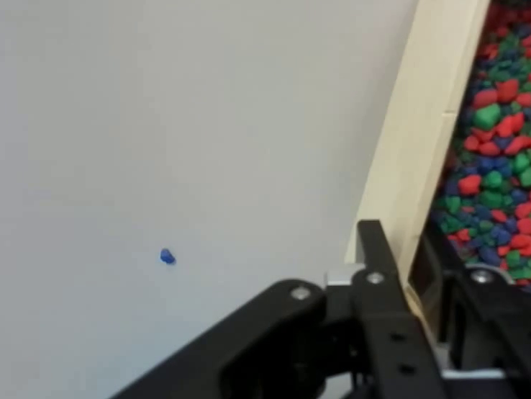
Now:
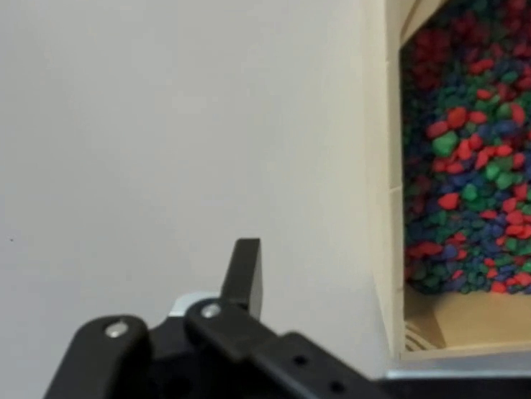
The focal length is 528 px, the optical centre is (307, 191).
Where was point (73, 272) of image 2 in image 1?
[52, 95]
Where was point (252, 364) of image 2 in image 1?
on the gripper
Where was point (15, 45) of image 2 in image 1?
out of view
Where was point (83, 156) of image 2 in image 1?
out of view
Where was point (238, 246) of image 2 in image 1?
on the gripper
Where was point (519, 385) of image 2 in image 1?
on the gripper
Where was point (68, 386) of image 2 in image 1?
on the gripper
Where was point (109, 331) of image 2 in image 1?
on the gripper
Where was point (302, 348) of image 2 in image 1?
on the gripper
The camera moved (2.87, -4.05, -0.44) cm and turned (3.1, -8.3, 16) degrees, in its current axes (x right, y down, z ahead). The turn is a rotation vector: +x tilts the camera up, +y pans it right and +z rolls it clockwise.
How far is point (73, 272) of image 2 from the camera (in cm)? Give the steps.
Match in image 1: (52, 95)
Lens distortion: small
Without the rotation = (52, 95) rotated by (-3.1, 8.3, -16) degrees = (130, 188)
Parallax in y = 188 - 272 = -84 px
Pixels from centre = 188 - 191 = -3 px
Depth = (focal length × move down - pixels from centre × move ahead) / parallax = (528 × (-4.05) - (-3) × (-0.44)) / (-84) = (-2138.4 - 1.32) / (-84) = -2139.72 / (-84) = 25.5 cm
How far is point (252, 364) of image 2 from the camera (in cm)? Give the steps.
Match in image 1: it moves with the camera, so can't triangulate
Depth ≈ 9.1 cm
